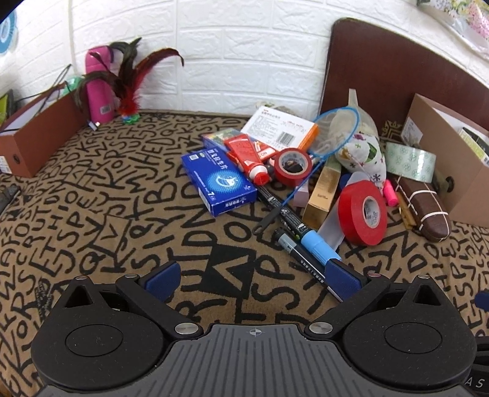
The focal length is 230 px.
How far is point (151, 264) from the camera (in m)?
0.206
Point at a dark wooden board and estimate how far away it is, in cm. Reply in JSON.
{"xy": [397, 70], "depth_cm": 35.2}
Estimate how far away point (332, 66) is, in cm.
38.5
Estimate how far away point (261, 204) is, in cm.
27.2
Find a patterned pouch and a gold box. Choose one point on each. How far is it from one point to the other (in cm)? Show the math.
Patterned pouch: at (365, 155), depth ≈ 26.6 cm
Gold box: at (323, 190), depth ≈ 25.5 cm
Difference across the image ≈ 8.0 cm
Depth difference = 26.6 - 25.5 = 1.1 cm
Straight-line distance = sqrt(difference across the image^2 + depth difference^2) = sqrt(8.0^2 + 1.1^2) = 8.1 cm
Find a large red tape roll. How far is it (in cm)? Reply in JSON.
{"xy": [363, 212], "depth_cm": 22.7}
